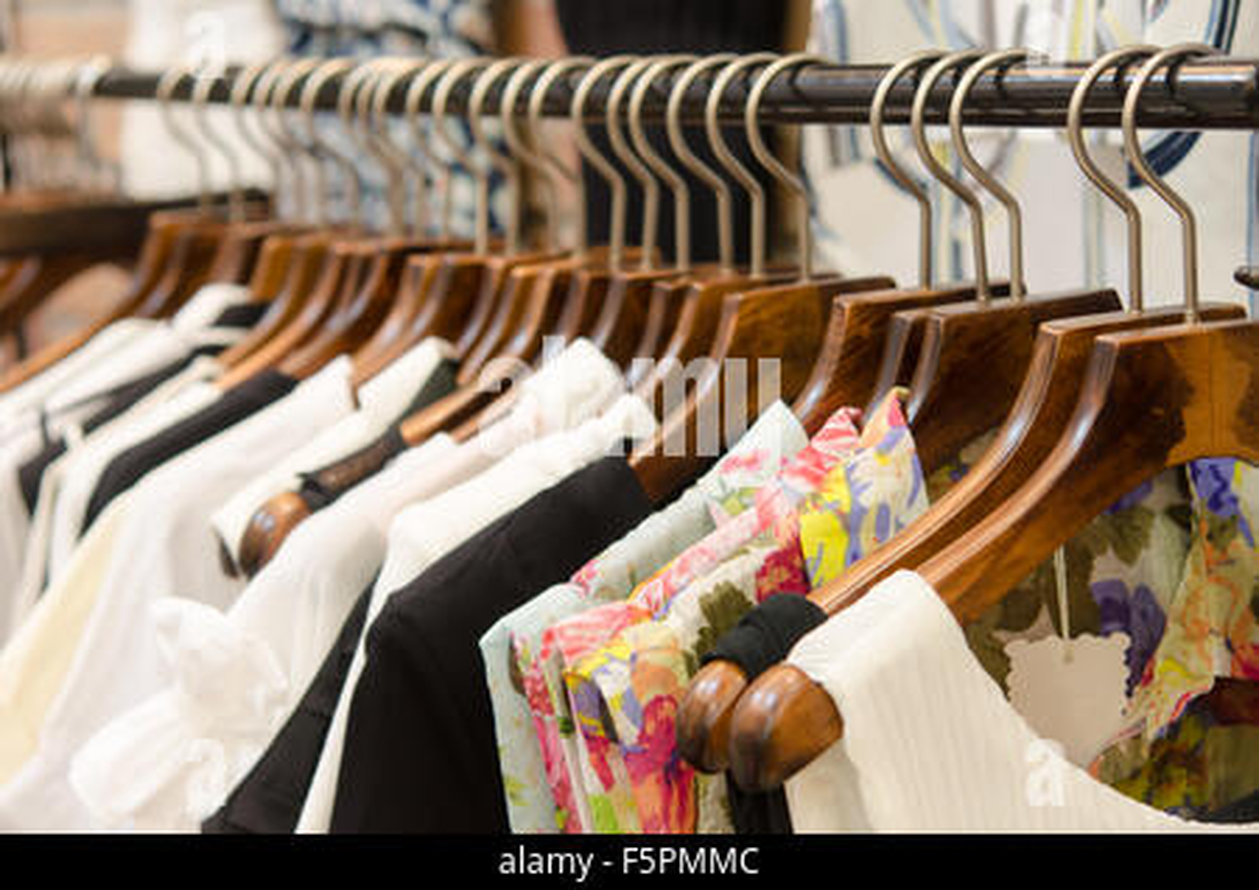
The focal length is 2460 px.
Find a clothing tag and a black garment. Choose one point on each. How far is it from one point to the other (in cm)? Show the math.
Clothing tag: at (1072, 689), depth: about 107.4 cm
Black garment: at (446, 670), depth: about 103.1 cm
Gap in the image plane: about 27.1 cm
Depth gap = 107.4 - 103.1 = 4.3 cm
Straight-line distance = sqrt(gap in the image plane^2 + depth gap^2) = sqrt(27.1^2 + 4.3^2) = 27.4 cm
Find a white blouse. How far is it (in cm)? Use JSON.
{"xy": [488, 505], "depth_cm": 109.0}
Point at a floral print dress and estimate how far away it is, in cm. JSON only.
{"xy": [712, 611], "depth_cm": 95.4}
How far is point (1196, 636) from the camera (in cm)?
107.4
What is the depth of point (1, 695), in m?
1.296
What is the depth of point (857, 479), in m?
0.990
